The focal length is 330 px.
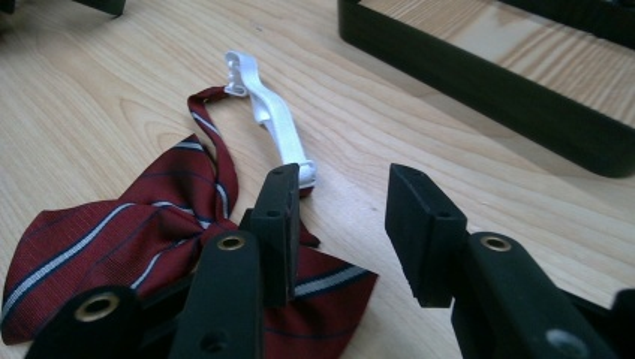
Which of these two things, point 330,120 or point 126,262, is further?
point 330,120

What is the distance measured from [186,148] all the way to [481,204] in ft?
0.493

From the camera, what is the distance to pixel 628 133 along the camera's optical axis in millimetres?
137

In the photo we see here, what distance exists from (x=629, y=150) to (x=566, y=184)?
0.027m

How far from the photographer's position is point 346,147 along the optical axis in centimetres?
17.7

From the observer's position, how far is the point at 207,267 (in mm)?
62

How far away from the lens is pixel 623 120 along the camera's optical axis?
0.167 m

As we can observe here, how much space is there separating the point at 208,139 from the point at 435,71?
0.137 m

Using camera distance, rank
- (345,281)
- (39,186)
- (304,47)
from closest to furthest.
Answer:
(345,281) < (39,186) < (304,47)

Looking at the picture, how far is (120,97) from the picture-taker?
0.688ft

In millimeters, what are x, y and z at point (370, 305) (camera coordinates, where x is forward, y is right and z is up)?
(132, 22, -52)

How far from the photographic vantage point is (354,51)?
0.727 ft

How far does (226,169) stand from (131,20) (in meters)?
0.185

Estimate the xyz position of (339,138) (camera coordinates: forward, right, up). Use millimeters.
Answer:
(181, 12, 23)

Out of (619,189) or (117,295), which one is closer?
(117,295)

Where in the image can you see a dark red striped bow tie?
[113, 231]

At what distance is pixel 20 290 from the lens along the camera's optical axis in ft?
0.444

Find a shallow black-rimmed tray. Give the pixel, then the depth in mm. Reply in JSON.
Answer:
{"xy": [481, 90], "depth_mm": 176}

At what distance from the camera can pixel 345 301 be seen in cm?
12.2
